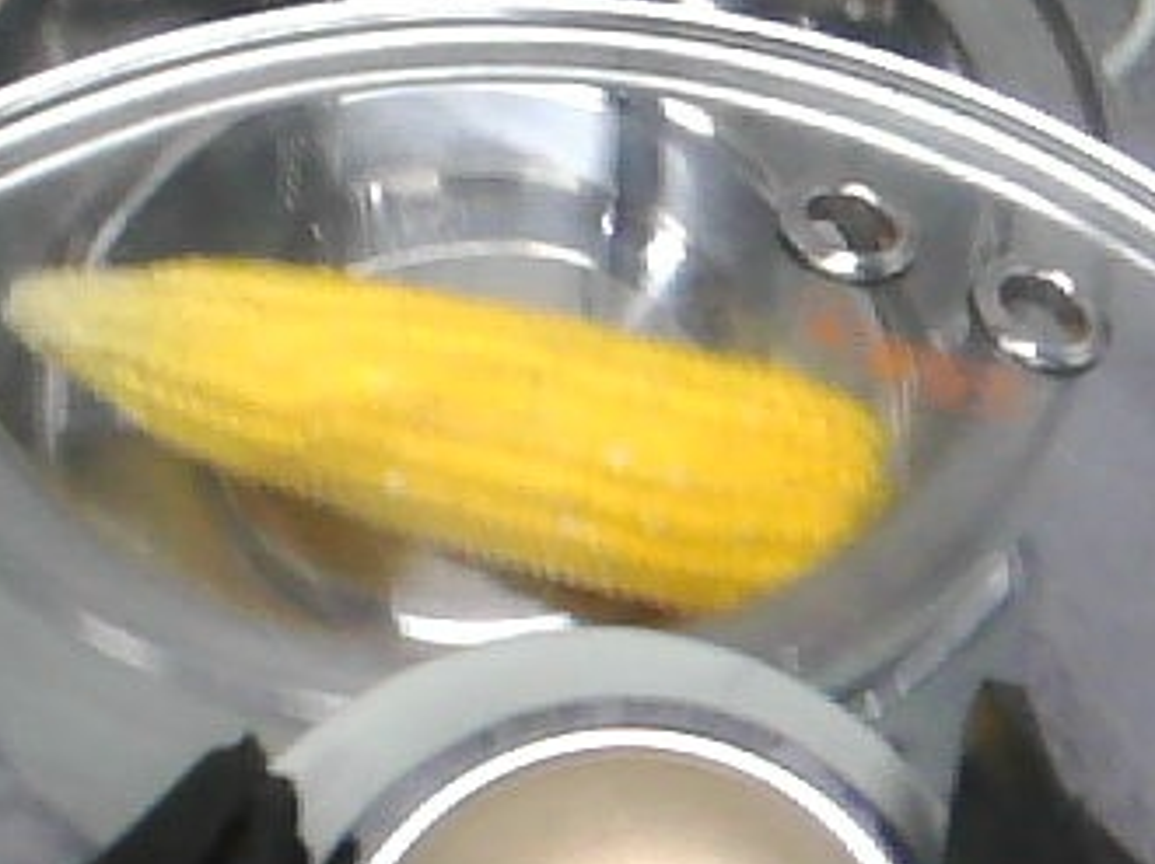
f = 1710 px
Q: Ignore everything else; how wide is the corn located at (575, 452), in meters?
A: ~0.039 m
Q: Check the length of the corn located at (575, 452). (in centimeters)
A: ~14.5 cm
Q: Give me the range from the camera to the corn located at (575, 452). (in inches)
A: ~10.5 in
